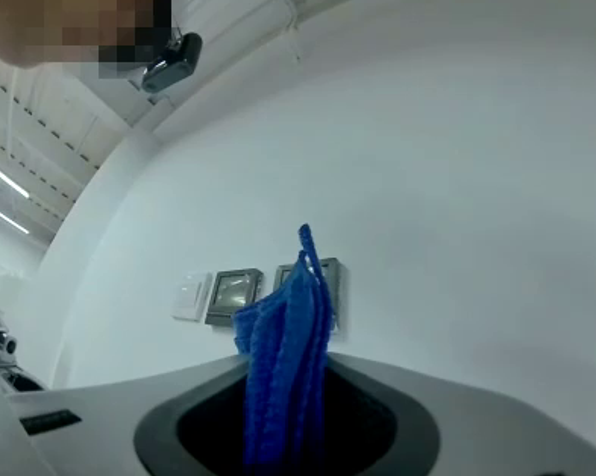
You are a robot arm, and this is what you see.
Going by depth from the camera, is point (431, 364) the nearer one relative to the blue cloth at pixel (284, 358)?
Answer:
No.
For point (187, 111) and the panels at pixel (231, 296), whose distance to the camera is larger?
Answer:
point (187, 111)
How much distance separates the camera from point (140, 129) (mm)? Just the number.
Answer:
1337
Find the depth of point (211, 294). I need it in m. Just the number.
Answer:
0.352
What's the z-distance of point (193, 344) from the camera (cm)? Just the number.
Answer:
33.5
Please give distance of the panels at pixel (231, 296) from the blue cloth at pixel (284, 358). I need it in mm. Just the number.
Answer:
265
